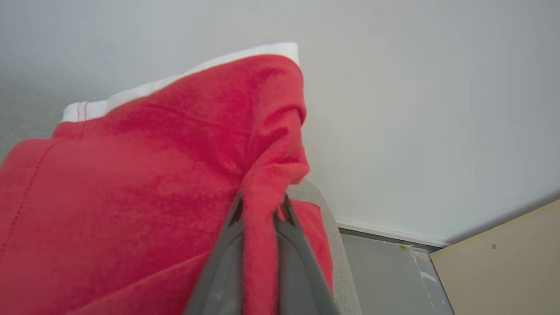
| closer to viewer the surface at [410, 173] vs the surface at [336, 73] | The surface at [336, 73]. |
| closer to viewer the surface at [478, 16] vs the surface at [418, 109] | The surface at [478, 16]. |
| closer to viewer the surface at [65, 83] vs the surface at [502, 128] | The surface at [65, 83]. |
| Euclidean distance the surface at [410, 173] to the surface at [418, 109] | 19.9cm. |
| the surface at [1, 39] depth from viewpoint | 26.0cm. |
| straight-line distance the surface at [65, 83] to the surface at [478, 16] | 56.0cm. |
